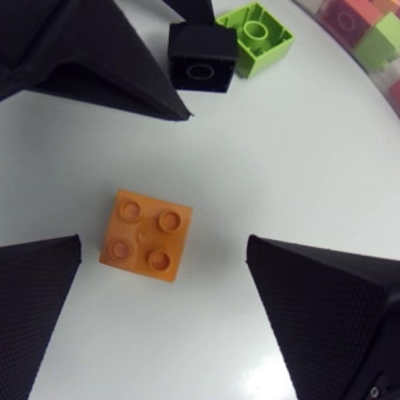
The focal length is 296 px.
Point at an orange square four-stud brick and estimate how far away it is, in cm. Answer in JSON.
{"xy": [144, 235], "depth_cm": 11.4}
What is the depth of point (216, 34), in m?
0.12
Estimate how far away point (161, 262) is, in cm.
11.0
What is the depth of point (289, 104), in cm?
14.9
